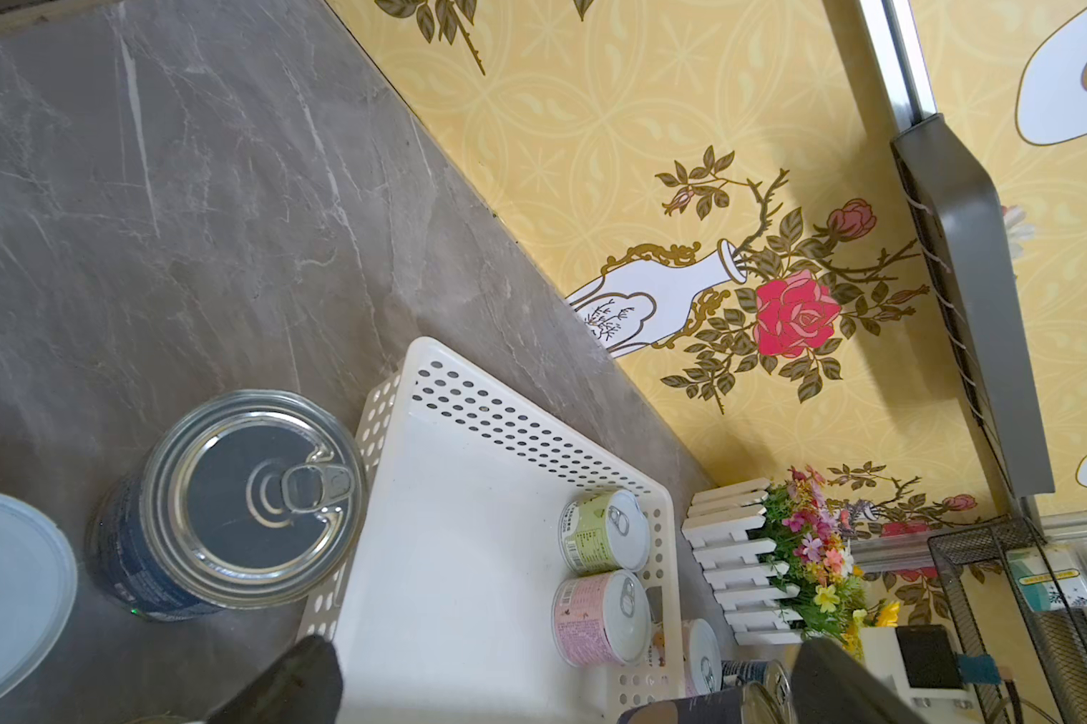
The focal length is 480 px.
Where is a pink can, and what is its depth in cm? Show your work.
Location: (600, 612)
Endpoints: (551, 618), (649, 617)
Apparent size = sqrt((649 - 551)^2 + (618 - 617)^2) = 98 px
True size ≈ 9.4 cm
Distance = focal length * true size / apparent size = 480 * 9.4 / 98 = 46.0 cm
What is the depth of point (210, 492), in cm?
18.7
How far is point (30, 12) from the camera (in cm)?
28.0
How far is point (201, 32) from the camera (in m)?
0.36
